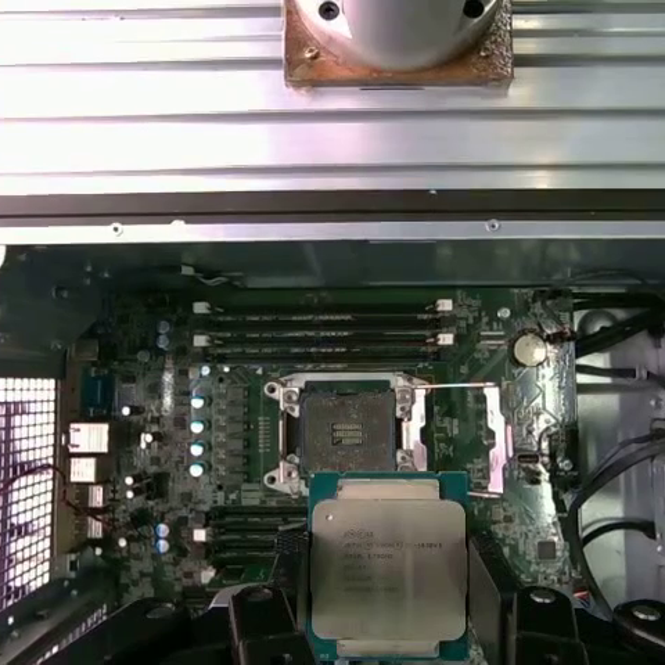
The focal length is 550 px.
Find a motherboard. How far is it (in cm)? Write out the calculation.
Location: (240, 394)
Edges: (112, 453), (573, 424)
Apparent size = √((573 - 112)² + (453 - 424)²) = 462 px
True size ≈ 28.6 cm
Depth = focal length · true size / apparent size = 550 · 28.6 / 462 = 34.0 cm
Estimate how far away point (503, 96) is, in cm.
37.9
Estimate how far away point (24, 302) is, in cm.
23.8
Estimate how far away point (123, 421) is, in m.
0.338
